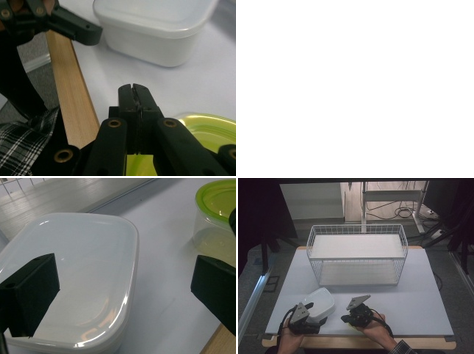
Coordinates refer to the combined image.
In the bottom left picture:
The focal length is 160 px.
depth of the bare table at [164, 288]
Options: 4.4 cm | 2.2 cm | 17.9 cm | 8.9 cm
17.9 cm
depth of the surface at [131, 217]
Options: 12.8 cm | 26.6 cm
26.6 cm
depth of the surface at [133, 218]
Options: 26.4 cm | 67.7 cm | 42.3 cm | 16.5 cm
26.4 cm
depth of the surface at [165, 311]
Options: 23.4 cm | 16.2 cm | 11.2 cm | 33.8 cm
16.2 cm
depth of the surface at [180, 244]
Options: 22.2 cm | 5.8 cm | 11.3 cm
22.2 cm
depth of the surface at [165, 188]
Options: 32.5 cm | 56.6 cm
32.5 cm
